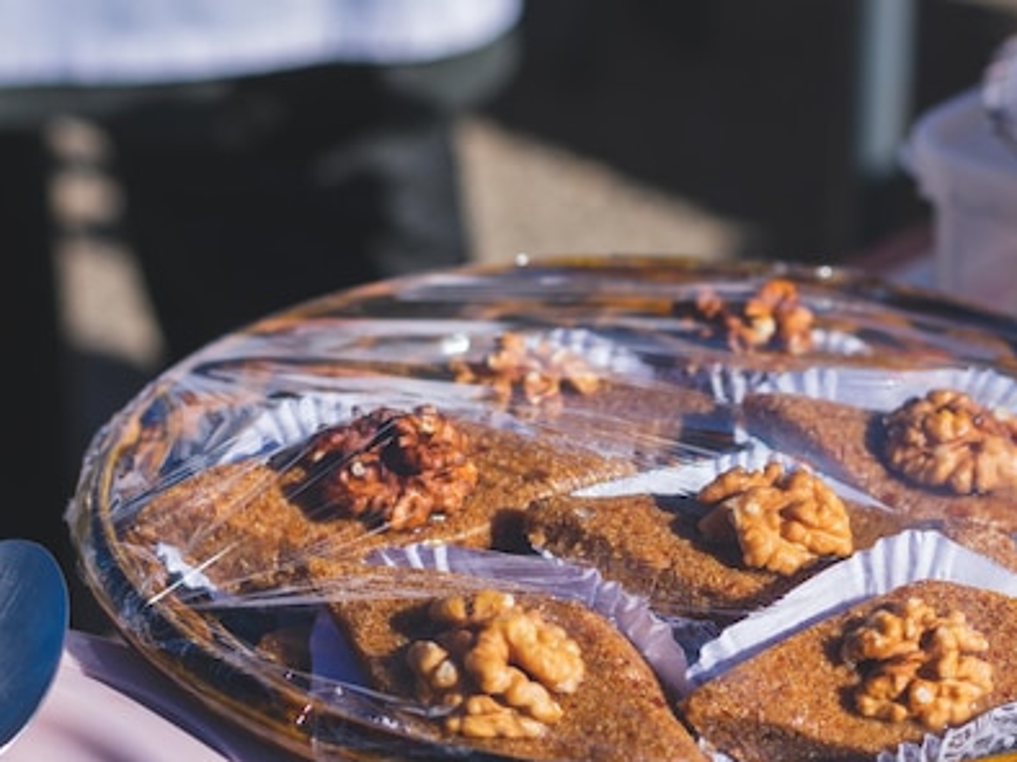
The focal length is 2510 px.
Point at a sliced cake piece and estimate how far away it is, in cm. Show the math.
Pixel: (362, 494)
Endpoints: (130, 535), (625, 458)
Apparent size = √((625 - 130)² + (535 - 458)²) = 501 px
Physical size ≈ 10.1 cm
Depth = focal length · physical size / apparent size = 2510 · 10.1 / 501 = 50.6 cm
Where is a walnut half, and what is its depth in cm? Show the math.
Pixel: (494, 665)
Endpoints: (411, 641), (576, 688)
Apparent size = √((576 - 411)² + (688 - 641)²) = 172 px
Physical size ≈ 3.2 cm
Depth = focal length · physical size / apparent size = 2510 · 3.2 / 172 = 46.7 cm
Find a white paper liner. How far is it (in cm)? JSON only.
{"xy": [886, 577], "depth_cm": 49.8}
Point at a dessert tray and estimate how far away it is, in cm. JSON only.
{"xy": [680, 590], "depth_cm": 49.1}
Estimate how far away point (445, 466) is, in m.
0.51
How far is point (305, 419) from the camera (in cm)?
53.6
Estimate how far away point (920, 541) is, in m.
0.51
